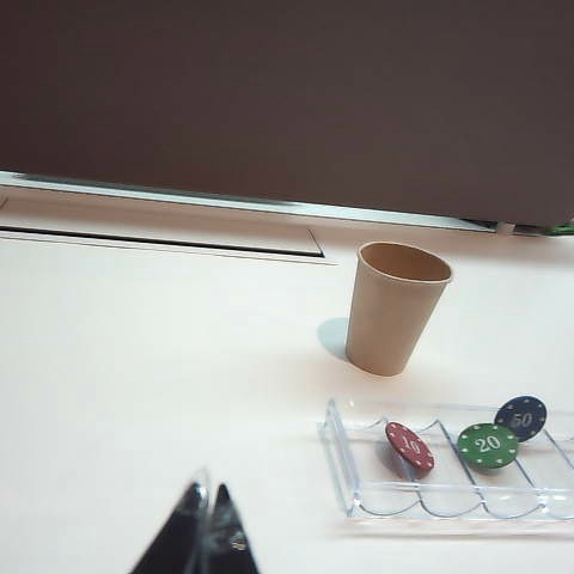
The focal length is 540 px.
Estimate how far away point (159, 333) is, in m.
0.447
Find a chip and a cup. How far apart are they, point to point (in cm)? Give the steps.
Chip: pixel (524, 415), depth: about 38.3 cm
Cup: pixel (401, 280), depth: about 39.5 cm
Offset in the image plane: about 12.6 cm
Depth offset = 39.5 - 38.3 = 1.2 cm
Total distance = sqrt(offset in the image plane^2 + depth offset^2) = sqrt(12.6^2 + 1.2^2) = 12.7 cm
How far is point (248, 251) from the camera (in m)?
0.620
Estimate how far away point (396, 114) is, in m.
0.685
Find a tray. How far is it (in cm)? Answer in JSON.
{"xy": [568, 475], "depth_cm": 37.1}
